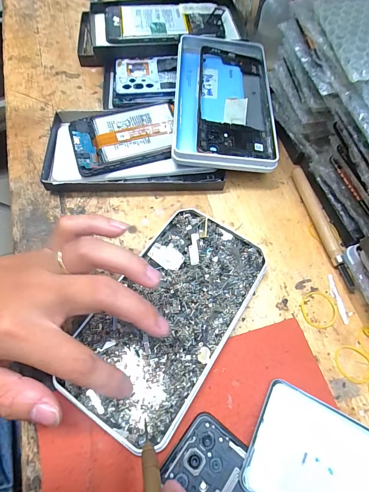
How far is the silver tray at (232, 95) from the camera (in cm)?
29.8
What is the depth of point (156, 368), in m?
0.21
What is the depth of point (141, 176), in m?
0.28
